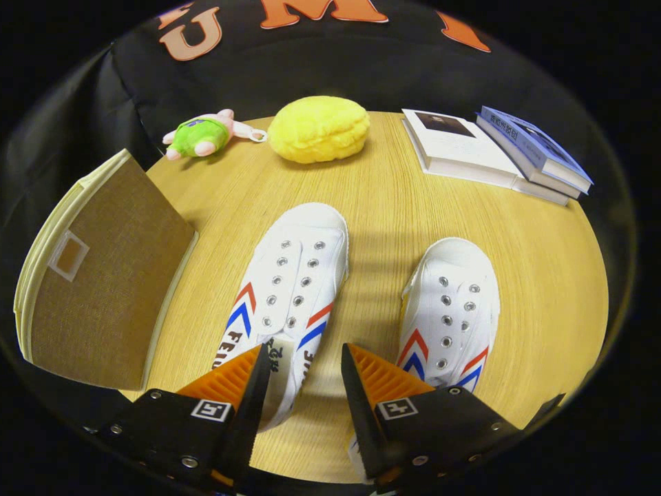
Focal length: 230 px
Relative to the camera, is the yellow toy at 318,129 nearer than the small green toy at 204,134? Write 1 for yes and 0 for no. 1
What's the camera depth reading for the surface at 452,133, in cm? roughly 32.4 cm
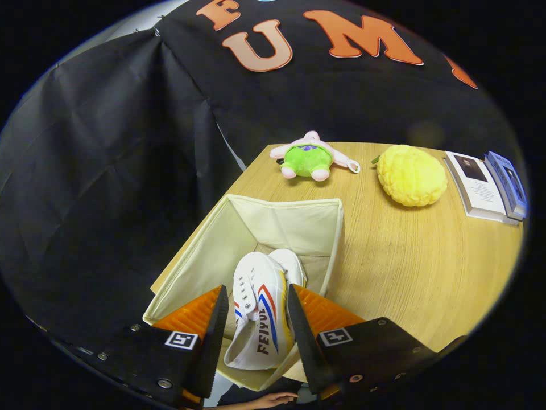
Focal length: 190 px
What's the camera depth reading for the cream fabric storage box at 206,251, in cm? roughly 26.6 cm
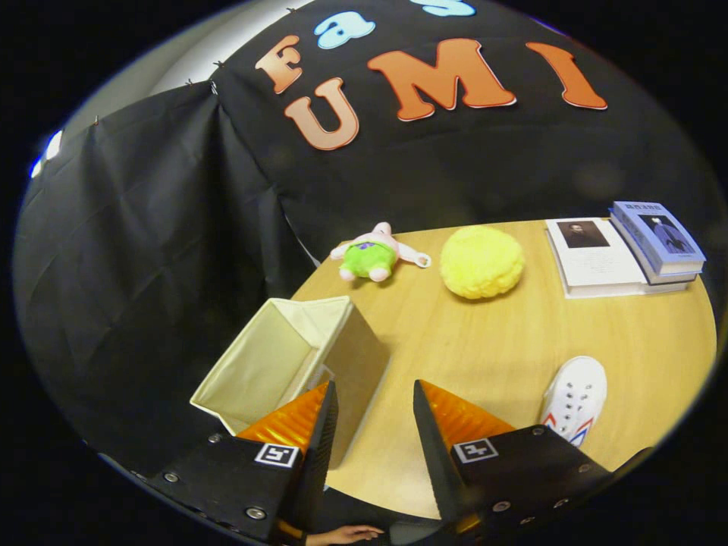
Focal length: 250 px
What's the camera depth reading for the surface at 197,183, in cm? roughly 86.2 cm
